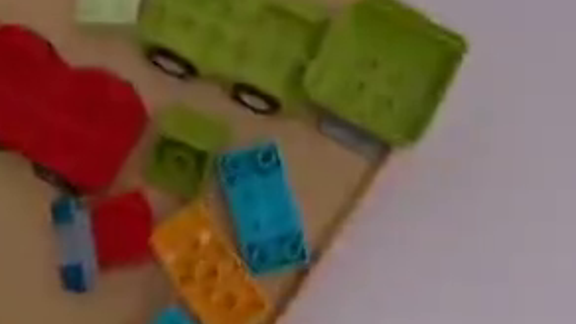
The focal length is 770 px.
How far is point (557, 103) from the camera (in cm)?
42.4
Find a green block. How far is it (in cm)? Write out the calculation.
Position in the image: (190, 137)
Edge pixels: (165, 191), (200, 114)
Size in the image = sqrt((200 - 165)^2 + (191 - 114)^2) = 85 px
Actual size: about 4.3 cm
Depth = focal length * actual size / size in the image = 770 * 4.3 / 85 = 39.0 cm
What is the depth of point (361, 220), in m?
0.410
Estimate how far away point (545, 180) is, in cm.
41.7
